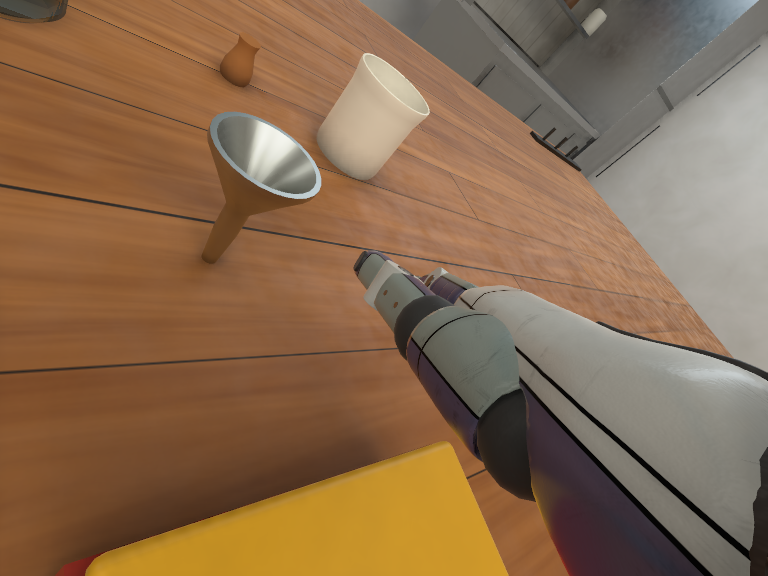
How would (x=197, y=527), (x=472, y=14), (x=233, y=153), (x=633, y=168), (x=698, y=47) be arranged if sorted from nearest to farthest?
(x=197, y=527)
(x=233, y=153)
(x=472, y=14)
(x=698, y=47)
(x=633, y=168)

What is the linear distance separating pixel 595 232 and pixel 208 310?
1.510 meters

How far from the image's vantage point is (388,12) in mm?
3691

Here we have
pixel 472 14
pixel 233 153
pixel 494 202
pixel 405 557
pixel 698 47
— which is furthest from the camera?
pixel 698 47

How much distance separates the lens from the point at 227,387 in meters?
0.270

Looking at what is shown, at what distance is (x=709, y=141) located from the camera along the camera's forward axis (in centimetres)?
366.5

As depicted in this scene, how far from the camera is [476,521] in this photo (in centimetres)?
23.4

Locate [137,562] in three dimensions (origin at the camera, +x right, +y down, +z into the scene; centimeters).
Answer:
(-8.2, 9.1, 13.4)

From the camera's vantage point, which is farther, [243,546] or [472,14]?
[472,14]

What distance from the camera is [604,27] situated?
3.869 m

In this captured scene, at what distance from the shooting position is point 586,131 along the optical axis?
3.772 m

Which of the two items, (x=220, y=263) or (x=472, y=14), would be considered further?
(x=472, y=14)

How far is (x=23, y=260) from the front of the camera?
237mm

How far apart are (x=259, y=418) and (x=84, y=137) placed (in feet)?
0.848

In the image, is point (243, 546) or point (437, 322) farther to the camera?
point (243, 546)

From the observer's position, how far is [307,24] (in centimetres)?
81.6

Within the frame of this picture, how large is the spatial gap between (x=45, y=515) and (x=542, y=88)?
354.0cm

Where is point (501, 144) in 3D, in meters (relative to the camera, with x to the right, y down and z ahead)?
(0.392, -0.479, 1.346)

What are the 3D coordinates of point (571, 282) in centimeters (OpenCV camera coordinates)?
(42.5, -1.2, 91.5)

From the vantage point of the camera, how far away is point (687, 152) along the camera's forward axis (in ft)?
12.392

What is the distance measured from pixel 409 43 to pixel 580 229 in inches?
33.61

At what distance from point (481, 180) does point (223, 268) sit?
2.465 ft

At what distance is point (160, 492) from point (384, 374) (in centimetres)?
19.8
